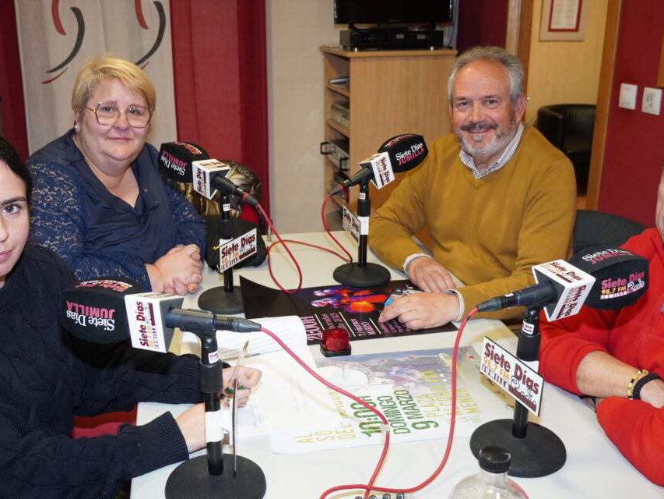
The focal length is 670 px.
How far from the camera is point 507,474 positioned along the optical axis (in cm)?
110

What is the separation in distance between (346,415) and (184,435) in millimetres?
302

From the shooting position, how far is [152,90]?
2.11 metres

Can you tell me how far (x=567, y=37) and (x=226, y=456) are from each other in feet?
16.8

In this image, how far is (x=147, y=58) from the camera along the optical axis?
3896mm

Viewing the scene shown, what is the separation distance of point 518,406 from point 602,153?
2367 millimetres

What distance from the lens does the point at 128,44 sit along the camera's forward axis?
152 inches

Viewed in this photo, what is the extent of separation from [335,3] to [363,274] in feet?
7.78

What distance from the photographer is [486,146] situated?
2.05 m

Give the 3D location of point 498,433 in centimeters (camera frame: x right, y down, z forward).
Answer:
(29, 32, 119)

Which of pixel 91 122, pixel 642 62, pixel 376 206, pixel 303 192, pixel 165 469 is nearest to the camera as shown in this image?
pixel 165 469

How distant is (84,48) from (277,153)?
1.32 metres

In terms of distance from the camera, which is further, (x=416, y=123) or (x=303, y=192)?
(x=303, y=192)

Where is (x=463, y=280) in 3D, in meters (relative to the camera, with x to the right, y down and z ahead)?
(0.40, 0.09, 2.10)

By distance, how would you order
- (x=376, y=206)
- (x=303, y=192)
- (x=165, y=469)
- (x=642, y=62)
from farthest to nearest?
(x=303, y=192)
(x=376, y=206)
(x=642, y=62)
(x=165, y=469)

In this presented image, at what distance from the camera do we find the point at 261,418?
1245 mm

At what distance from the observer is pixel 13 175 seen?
1221mm

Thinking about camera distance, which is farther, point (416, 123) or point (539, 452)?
point (416, 123)

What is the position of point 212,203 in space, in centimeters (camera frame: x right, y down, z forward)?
(-48, -19, 268)

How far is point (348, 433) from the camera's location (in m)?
1.20

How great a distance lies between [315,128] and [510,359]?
3.43 meters

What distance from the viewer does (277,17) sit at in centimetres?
408
